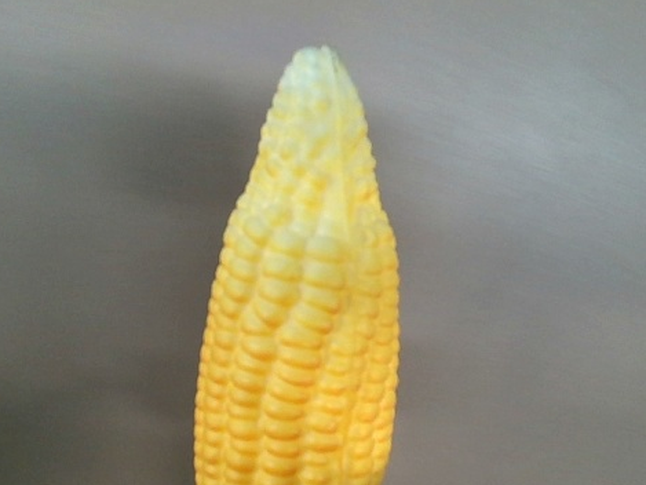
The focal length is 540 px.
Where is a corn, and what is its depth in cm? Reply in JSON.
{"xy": [296, 375], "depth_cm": 10.3}
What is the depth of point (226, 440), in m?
0.111
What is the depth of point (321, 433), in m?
0.107
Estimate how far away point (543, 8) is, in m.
0.184
